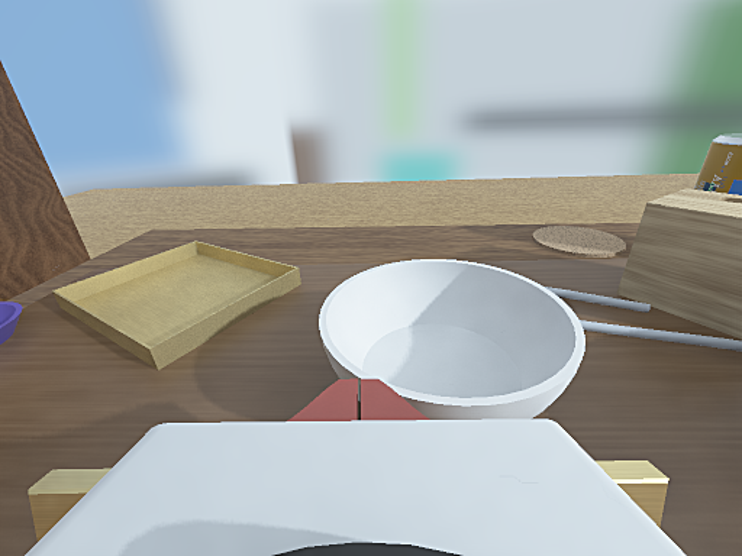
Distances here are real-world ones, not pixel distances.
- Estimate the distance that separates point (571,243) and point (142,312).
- 42.0cm
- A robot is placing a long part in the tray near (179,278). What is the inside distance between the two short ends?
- 15.5cm
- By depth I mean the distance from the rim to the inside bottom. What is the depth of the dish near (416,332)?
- 4.1cm
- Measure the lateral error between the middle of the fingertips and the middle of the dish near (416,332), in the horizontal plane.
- 7.6cm
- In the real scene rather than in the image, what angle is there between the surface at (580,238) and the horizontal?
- 0°
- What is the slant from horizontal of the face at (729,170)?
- 90°
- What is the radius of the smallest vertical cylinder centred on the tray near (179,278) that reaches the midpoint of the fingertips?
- 24.0cm
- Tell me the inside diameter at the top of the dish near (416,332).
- 12.3cm
